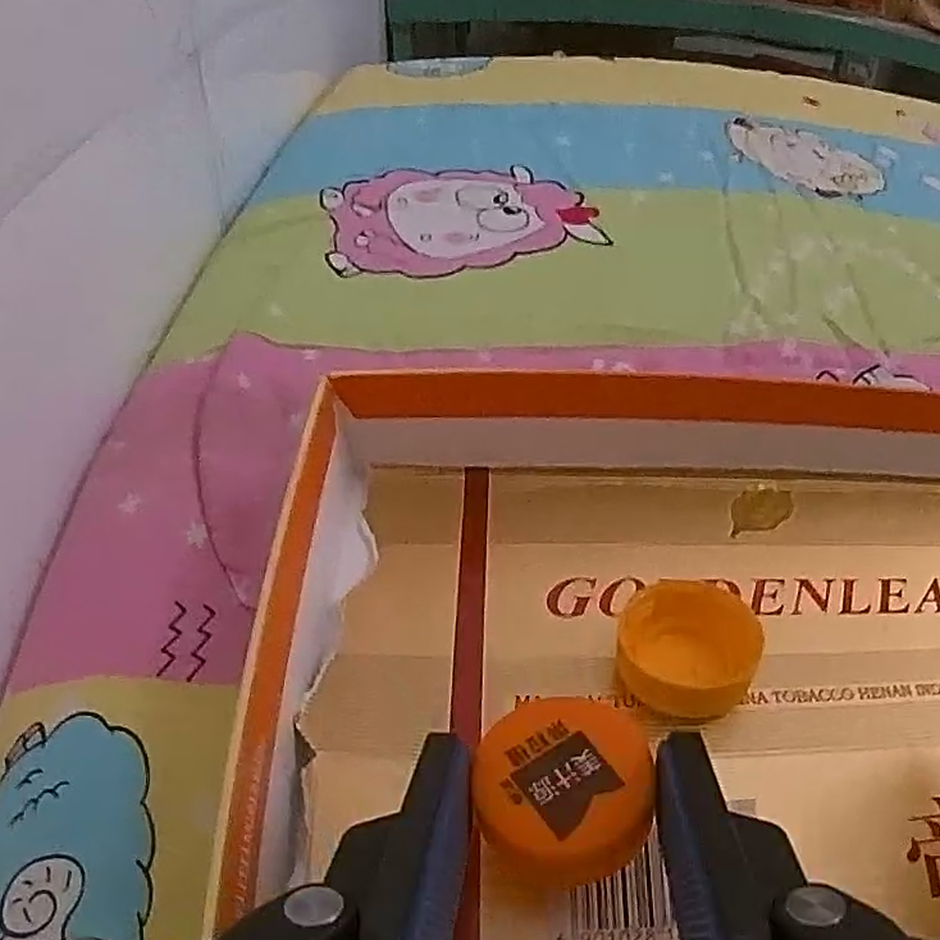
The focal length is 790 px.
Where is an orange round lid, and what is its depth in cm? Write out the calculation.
Pixel: (565, 770)
Opposite edges: (563, 698), (563, 886)
Apparent size = 886 − 698 = 188 px
Physical size ≈ 3.0 cm
Depth = focal length × physical size ÷ apparent size = 790 × 3.0 ÷ 188 = 12.6 cm
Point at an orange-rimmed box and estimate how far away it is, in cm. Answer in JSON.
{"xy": [473, 424], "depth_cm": 19.6}
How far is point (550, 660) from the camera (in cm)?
16.8
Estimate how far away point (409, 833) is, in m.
0.09
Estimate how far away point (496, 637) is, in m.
0.17
